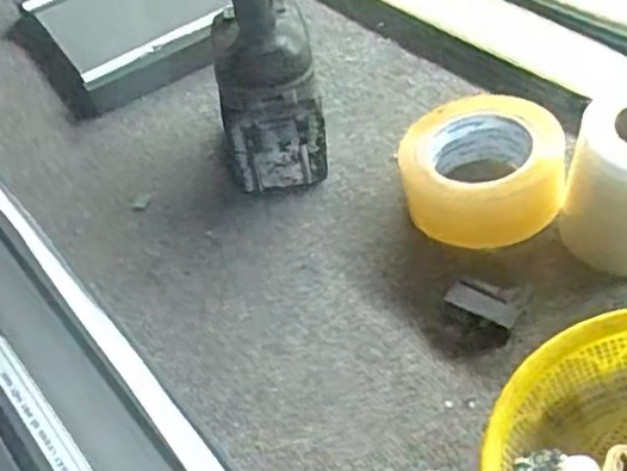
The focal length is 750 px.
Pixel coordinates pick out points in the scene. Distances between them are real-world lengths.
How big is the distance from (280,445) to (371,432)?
0.058 metres

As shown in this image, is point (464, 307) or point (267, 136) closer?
point (464, 307)

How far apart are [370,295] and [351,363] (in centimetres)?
6.1

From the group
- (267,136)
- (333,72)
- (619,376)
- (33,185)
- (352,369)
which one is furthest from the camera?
(333,72)

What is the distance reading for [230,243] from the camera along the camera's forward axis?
58.6 centimetres

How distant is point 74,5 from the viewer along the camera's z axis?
0.803 m

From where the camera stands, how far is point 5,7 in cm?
78.0

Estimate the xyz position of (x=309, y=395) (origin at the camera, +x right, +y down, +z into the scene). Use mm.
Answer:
(-3, 105, 495)

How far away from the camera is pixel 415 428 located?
0.474m

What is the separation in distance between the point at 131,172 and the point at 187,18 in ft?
0.704

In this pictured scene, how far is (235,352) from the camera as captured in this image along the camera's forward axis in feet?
1.699

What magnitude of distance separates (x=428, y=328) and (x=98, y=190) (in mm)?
304

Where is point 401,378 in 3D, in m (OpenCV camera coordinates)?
(0.058, 0.095, 0.499)

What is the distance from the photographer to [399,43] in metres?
0.772

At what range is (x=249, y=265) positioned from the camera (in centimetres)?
57.0

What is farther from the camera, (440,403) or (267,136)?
(267,136)

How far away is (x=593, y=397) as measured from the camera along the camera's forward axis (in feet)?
1.494

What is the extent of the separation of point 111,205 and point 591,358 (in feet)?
1.270

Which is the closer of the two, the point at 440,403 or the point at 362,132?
the point at 440,403

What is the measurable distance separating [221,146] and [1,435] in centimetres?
30.0

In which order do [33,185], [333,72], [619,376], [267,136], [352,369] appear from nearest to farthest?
[619,376] → [352,369] → [267,136] → [33,185] → [333,72]

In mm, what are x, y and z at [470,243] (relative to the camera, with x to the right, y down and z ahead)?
(117, 6, 562)

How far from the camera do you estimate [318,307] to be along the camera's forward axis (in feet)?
1.787
